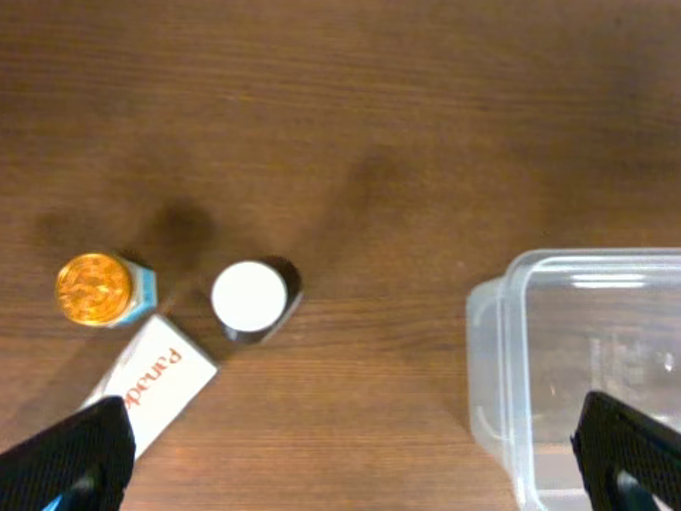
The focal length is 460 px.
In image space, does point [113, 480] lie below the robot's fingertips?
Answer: Yes.
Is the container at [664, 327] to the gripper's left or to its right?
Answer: Right!
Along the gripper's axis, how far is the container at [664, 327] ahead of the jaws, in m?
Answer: 0.207 m in the pointing direction.
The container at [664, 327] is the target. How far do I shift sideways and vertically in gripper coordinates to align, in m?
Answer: It's 0.224 m to the right and 0.122 m down in the gripper's frame.
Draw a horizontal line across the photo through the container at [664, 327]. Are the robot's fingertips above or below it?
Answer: The robot's fingertips appear below the container at [664, 327] in the photo.
